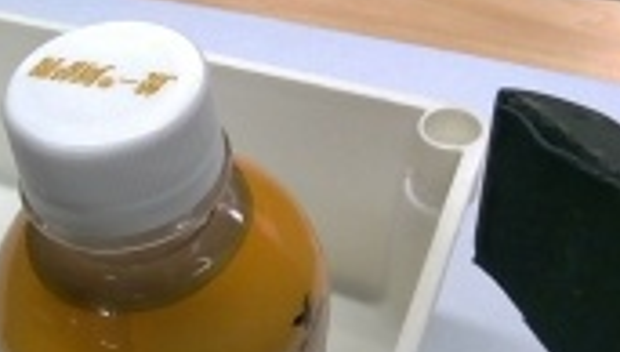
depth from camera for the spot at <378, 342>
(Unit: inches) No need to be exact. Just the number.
10

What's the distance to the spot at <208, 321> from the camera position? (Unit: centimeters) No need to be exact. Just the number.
12

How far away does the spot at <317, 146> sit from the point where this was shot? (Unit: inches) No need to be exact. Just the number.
10

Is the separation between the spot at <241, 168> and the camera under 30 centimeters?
Yes.

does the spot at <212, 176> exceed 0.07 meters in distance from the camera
Yes.

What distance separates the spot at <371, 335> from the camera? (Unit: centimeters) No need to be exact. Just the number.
27

